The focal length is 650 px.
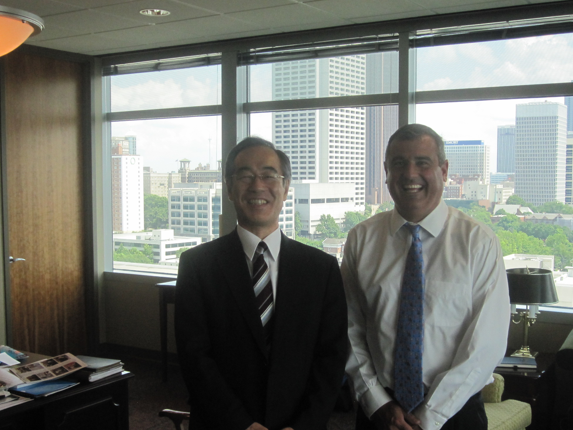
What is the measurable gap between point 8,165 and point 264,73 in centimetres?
229

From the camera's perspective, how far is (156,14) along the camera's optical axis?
4.64 meters

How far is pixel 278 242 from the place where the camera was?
1.93 metres

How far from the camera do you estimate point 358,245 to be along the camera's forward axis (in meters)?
2.10

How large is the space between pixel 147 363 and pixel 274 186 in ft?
15.3

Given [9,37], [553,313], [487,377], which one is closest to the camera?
[487,377]

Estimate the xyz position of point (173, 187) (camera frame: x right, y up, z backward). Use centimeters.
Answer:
(-108, 26, -618)

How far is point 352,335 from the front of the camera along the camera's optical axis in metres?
2.02

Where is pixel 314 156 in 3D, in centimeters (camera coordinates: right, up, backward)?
(23, 49, -543)

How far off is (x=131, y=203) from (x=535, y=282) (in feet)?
13.0

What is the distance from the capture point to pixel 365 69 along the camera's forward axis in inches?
202

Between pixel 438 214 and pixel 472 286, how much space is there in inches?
9.5

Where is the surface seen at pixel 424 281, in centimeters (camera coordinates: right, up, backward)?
(41, -20, -192)

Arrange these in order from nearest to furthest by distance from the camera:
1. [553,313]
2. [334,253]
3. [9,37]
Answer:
[9,37]
[553,313]
[334,253]

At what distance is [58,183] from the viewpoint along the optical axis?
5968 mm

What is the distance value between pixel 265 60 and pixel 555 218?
8.65 ft

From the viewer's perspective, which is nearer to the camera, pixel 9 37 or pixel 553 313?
pixel 9 37

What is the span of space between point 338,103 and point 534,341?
7.68 feet

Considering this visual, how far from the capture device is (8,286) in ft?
17.5

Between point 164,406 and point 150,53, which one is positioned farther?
point 150,53

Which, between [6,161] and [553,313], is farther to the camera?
[6,161]

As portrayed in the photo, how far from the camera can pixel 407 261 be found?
1958 mm

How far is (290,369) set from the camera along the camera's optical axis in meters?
1.79
